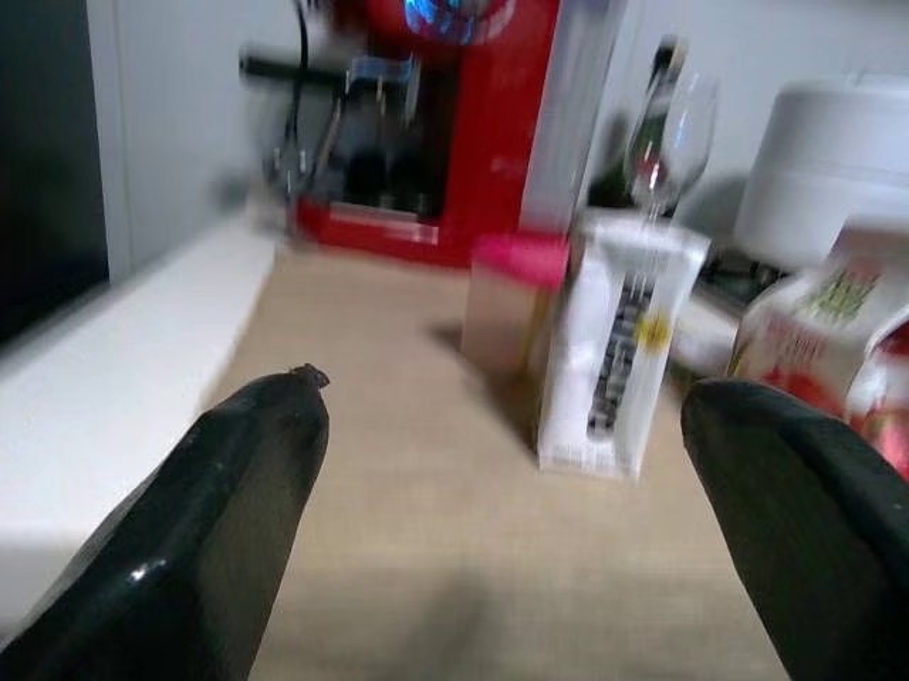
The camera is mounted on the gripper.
how wide would u say the thin packet at x=635, y=275 is
(a) 4 centimeters
(b) 2 centimeters
(c) 1 centimeter
a
The thin packet at x=635, y=275, length end to end?
(a) 6 centimeters
(b) 23 centimeters
(c) 15 centimeters
(d) 10 centimeters
d
I need the actual distance from the thin packet at x=635, y=275 to the bottle at x=607, y=192, not the on-screen one.
(a) 217 centimeters
(b) 99 centimeters
(c) 45 centimeters
(d) 474 centimeters
c
